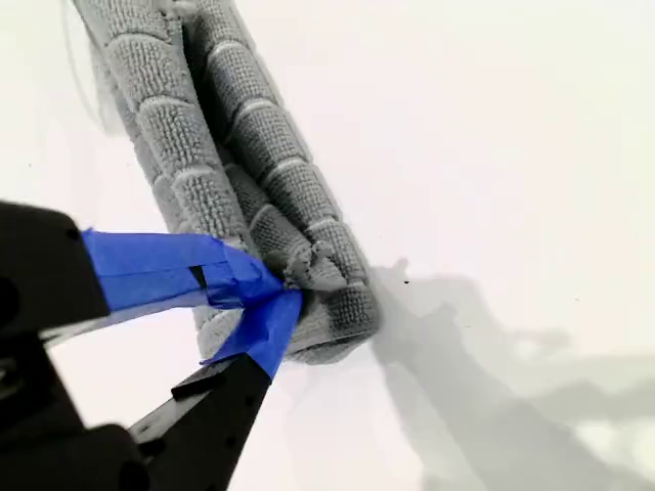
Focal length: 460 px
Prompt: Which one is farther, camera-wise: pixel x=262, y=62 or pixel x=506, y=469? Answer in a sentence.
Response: Of pixel x=262, y=62 and pixel x=506, y=469, the camera is farther from pixel x=262, y=62.

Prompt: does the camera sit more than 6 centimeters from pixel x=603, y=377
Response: Yes.

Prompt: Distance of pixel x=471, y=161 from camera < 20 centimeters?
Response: Yes.

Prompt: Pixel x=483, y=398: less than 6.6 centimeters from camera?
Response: No.

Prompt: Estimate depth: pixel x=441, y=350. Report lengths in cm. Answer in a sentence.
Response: The picture puts pixel x=441, y=350 at a depth of 15.3 centimeters.

